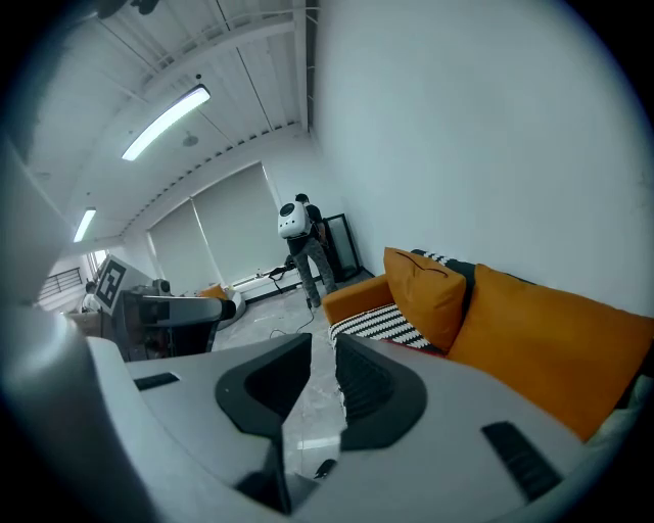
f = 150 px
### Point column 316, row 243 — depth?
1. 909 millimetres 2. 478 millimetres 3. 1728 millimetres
3. 1728 millimetres

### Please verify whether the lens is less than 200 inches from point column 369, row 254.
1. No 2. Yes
2. Yes

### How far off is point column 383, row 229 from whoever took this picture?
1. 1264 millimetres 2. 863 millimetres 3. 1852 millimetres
1. 1264 millimetres

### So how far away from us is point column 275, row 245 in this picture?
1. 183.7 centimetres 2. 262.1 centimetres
2. 262.1 centimetres

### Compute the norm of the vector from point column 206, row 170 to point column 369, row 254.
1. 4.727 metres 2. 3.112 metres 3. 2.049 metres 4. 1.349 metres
2. 3.112 metres

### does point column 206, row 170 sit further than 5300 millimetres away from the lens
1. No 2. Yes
1. No

